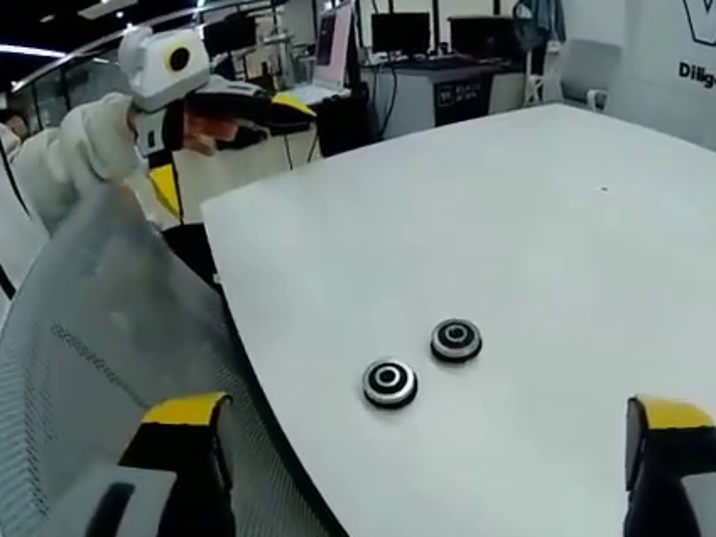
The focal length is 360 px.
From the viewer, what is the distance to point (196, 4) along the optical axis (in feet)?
13.340

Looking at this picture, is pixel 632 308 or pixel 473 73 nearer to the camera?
pixel 632 308

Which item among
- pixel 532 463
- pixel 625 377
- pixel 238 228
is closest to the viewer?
pixel 532 463

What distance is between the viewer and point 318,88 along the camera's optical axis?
3.083ft

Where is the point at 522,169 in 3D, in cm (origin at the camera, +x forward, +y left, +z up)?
(59.4, -30.2, 18.2)

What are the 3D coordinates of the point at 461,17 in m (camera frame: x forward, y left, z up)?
(2.700, -0.905, 2.392)

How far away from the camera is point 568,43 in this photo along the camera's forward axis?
5.745ft

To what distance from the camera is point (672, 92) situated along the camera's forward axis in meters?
0.766

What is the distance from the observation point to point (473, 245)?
1.402 ft

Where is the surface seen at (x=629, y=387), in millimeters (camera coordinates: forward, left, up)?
(227, -221, -109)

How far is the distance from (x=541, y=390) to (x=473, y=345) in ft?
0.231

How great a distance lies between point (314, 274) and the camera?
430 mm

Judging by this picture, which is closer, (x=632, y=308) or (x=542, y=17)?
(x=632, y=308)

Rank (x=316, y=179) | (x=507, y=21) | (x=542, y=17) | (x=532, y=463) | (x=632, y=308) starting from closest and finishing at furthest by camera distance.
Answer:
1. (x=532, y=463)
2. (x=632, y=308)
3. (x=316, y=179)
4. (x=542, y=17)
5. (x=507, y=21)

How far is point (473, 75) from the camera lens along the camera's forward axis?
6.620 feet

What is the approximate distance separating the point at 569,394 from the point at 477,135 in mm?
694

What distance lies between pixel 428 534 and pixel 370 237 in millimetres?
366

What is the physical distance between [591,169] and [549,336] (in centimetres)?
46.4

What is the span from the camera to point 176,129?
0.305 meters

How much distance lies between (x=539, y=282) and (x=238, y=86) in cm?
38.0

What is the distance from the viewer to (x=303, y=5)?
4.296 meters

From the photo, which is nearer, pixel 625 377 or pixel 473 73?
pixel 625 377

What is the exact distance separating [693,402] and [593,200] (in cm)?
38.1
